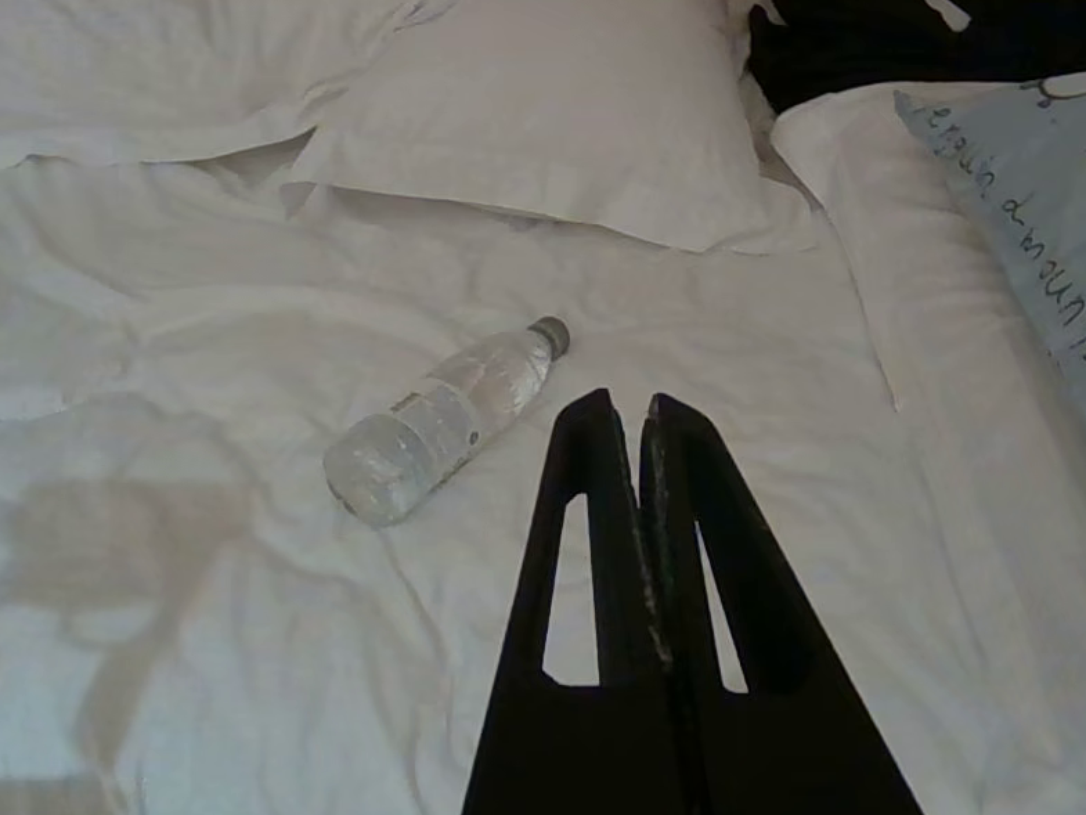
### The bottle at 407,444 width? Reply in plain English.
Roughly 5.9 cm.

### i need the depth for the bottle at 407,444
Reply in plain English.
The depth is 57.1 cm.

